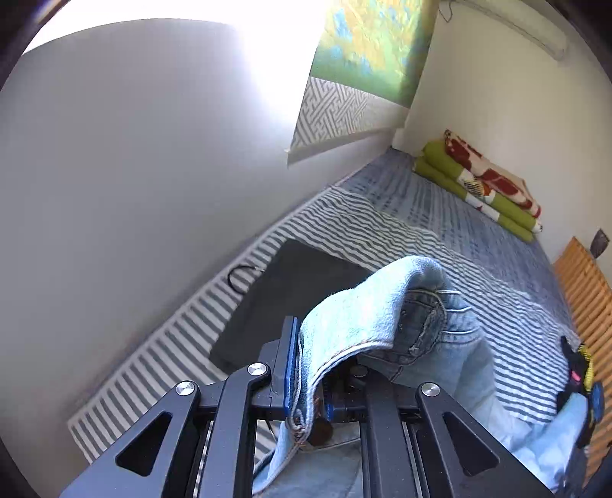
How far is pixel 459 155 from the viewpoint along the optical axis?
106.9cm

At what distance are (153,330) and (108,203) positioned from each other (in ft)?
0.751

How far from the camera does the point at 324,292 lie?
41.4cm

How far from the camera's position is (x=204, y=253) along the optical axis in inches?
16.37

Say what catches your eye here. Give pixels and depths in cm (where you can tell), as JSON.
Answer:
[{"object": "folded dark grey cloth", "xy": [290, 290], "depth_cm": 39.9}, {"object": "light blue denim pants", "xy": [367, 306]}]

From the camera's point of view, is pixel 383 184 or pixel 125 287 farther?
pixel 383 184

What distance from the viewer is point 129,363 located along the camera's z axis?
26.5cm

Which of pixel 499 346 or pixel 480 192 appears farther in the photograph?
pixel 480 192

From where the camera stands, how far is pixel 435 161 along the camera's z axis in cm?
116.1

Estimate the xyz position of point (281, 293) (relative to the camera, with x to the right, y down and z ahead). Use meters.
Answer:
(-0.042, 0.057, 0.391)

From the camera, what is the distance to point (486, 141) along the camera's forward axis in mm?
1116

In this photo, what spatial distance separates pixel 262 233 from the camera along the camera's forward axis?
540mm

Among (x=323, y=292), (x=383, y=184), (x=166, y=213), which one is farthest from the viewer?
(x=383, y=184)

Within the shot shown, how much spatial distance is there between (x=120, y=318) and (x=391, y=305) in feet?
1.261

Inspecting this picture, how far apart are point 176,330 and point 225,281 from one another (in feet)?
0.440

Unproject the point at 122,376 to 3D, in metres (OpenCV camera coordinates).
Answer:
(-0.285, 0.181, 0.245)

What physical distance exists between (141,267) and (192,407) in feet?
1.042

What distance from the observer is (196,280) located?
408 mm
